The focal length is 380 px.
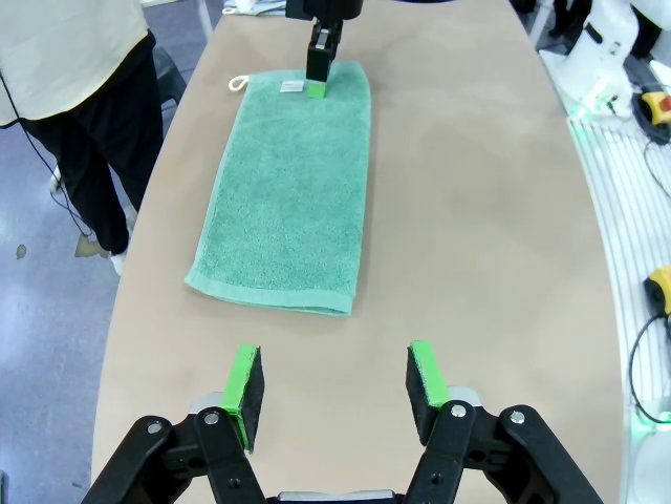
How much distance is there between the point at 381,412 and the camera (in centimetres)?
34.1

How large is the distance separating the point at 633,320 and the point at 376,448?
512 mm

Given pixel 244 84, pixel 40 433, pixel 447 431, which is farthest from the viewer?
pixel 40 433

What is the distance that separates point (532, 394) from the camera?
34.0cm

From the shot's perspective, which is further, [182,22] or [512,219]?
[182,22]

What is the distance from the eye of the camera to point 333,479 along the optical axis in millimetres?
315

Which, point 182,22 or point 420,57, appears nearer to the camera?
point 420,57

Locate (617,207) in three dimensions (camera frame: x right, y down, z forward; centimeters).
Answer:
(55.1, -10.1, 59.0)

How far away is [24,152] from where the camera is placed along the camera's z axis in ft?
5.466

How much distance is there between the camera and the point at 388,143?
1.527 feet

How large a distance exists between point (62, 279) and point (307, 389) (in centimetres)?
151.4

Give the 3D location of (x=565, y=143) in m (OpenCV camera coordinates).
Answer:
(0.343, -0.172, 0.472)

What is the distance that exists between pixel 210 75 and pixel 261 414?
495mm

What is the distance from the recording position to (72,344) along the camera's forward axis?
123.6cm

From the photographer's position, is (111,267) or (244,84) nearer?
(244,84)

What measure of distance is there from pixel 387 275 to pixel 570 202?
0.276 meters

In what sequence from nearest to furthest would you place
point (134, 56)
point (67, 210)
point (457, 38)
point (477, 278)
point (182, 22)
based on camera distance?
1. point (477, 278)
2. point (457, 38)
3. point (134, 56)
4. point (67, 210)
5. point (182, 22)

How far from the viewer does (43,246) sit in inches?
55.57

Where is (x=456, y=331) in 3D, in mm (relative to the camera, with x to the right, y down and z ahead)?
(125, 73, 370)

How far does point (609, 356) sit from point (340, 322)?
1.048 ft

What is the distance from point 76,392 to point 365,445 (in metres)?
1.358

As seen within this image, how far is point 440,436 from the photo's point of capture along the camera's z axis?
87 mm

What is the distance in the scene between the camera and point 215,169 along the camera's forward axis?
0.455m
